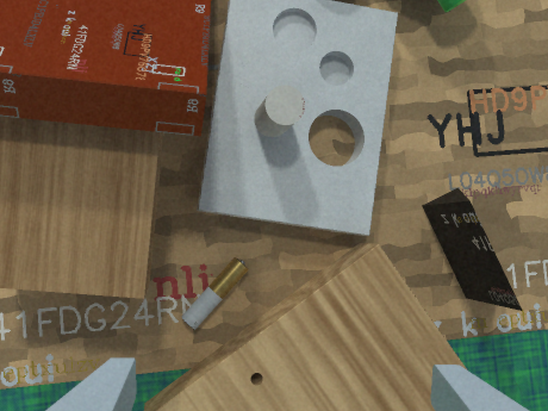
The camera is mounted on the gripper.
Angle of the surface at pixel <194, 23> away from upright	54°
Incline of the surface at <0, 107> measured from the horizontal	54°
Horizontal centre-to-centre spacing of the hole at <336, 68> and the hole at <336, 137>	4 cm
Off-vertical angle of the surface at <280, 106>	90°
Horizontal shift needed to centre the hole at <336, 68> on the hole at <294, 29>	3 cm
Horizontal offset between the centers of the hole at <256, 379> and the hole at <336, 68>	17 cm
